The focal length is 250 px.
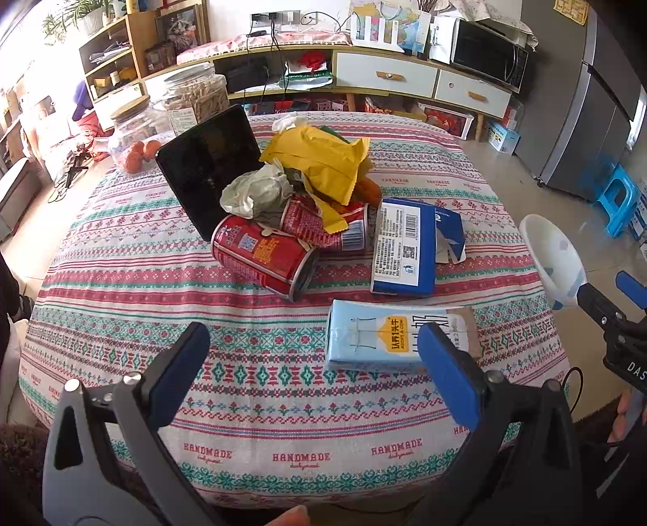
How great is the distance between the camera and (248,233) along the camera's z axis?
20.2 centimetres

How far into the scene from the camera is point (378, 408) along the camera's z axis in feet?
0.525

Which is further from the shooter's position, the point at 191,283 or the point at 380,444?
the point at 191,283

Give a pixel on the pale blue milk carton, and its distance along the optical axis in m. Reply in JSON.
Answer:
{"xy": [388, 338], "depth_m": 0.160}

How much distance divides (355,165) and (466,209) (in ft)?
0.595

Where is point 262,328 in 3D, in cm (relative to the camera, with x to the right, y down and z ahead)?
(-4.4, 6.4, 20.6)

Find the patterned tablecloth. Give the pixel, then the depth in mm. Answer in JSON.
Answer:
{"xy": [121, 259], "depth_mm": 246}

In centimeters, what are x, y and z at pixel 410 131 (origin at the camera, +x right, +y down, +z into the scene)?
(19.4, -24.4, 42.3)

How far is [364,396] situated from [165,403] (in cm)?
15.0

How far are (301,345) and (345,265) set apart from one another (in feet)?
0.297

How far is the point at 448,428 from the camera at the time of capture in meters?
0.142

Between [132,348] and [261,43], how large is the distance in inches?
45.46

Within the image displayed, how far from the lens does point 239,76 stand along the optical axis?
883mm

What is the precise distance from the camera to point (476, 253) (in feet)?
0.815

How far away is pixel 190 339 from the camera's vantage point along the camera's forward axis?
0.093 meters

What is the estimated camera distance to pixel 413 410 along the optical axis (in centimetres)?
15.7

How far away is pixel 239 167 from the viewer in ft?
0.868

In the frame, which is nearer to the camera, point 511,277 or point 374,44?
point 511,277

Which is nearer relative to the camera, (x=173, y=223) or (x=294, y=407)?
(x=294, y=407)
